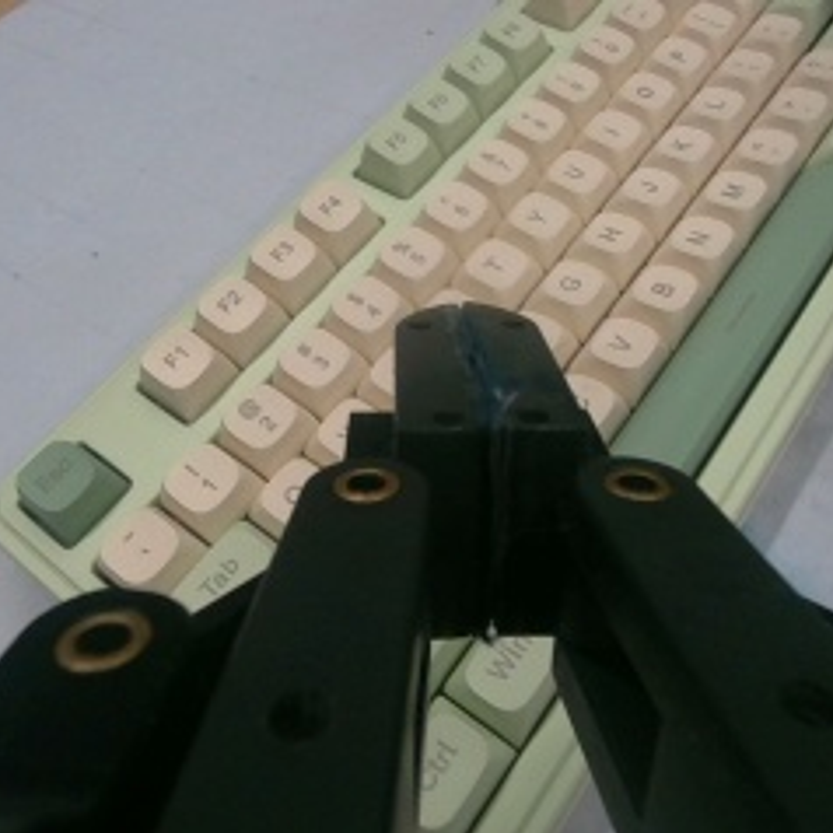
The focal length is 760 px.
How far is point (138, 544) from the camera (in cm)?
15.8
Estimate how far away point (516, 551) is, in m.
0.085
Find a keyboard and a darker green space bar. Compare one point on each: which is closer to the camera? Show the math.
Keyboard: at (649, 176), depth ≈ 19.8 cm
Darker green space bar: at (684, 411), depth ≈ 16.4 cm
Depths: 16.4 < 19.8
Answer: darker green space bar
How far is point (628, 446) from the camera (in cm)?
16.2
